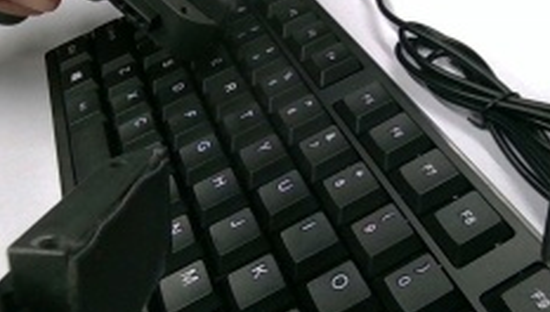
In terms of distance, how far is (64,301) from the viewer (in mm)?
64

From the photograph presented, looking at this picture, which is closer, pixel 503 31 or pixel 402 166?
pixel 402 166

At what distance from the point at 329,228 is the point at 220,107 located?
2.85 inches

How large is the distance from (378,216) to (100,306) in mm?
93

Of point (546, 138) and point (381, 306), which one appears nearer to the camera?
point (381, 306)

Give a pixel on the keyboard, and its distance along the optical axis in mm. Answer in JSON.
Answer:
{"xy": [279, 173], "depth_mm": 170}

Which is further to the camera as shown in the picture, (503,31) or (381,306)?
(503,31)

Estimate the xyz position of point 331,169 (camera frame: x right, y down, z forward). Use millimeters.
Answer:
(19, 4, 165)

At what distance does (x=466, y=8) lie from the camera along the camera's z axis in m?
0.228

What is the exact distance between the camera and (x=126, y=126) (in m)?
0.206

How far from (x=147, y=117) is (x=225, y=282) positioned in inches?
3.28

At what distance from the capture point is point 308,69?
199 millimetres

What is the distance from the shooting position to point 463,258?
0.442ft

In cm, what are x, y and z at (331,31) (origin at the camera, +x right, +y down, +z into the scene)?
(2.3, -5.1, 20.7)

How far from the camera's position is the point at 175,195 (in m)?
0.178

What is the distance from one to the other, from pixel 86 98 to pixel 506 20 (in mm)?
186

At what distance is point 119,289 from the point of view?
75 mm

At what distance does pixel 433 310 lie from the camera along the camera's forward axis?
0.417 feet

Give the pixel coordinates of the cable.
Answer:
[494, 102]
